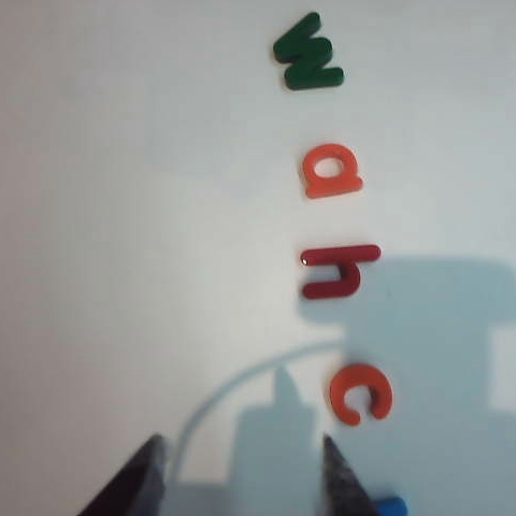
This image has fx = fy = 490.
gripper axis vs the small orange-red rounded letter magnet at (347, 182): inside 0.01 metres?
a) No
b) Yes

a

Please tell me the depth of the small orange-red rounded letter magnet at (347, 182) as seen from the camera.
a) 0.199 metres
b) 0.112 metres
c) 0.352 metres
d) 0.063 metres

a

